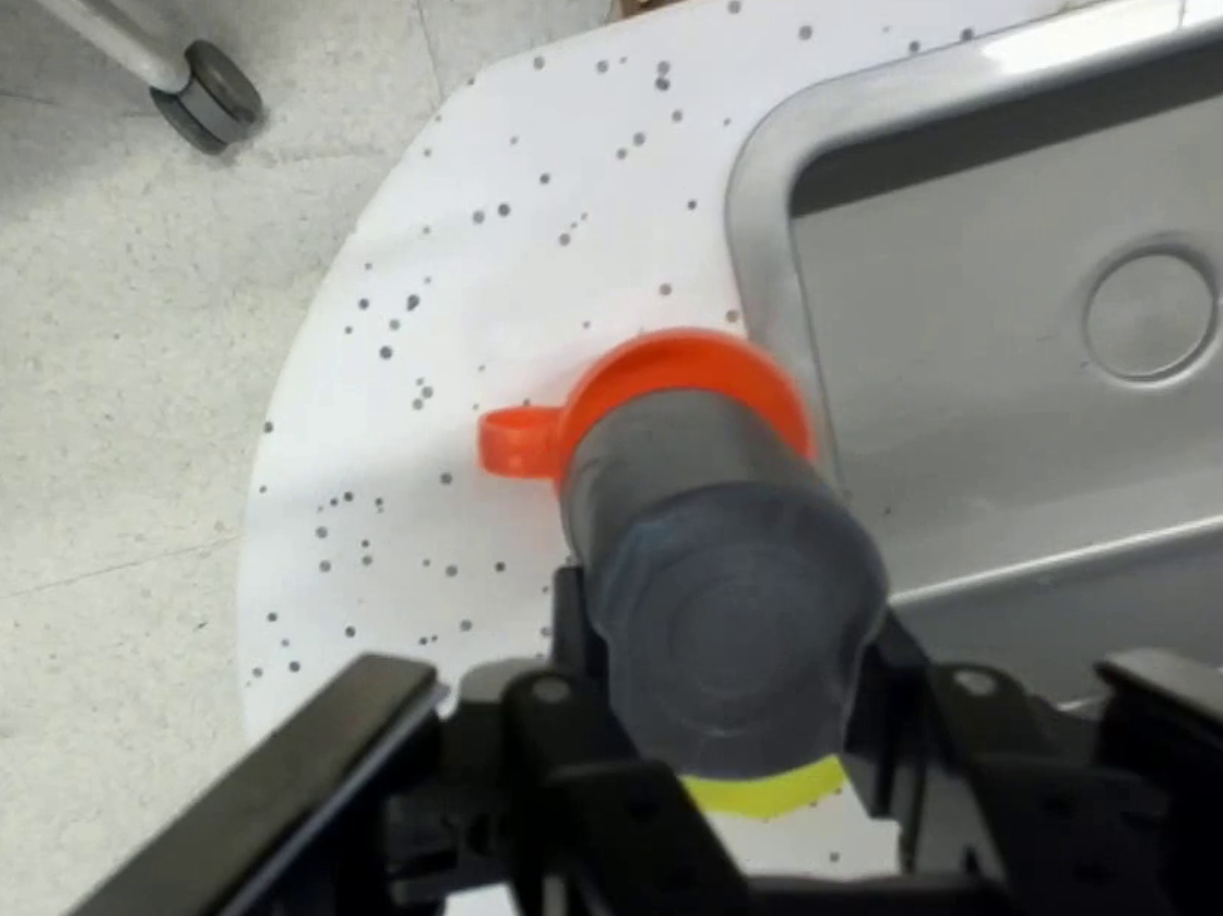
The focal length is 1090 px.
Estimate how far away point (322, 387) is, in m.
0.281
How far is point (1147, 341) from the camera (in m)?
0.327
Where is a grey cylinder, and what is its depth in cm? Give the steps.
Position in the image: (721, 545)
Edge pixels: (590, 617), (872, 541)
Size in pixels = √((872 − 590)² + (617 − 541)²) = 292 px
Physical size ≈ 4.0 cm
Distance from the camera = focal length × physical size / size in pixels = 1090 × 4.0 / 292 = 14.9 cm
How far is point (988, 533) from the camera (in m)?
0.346
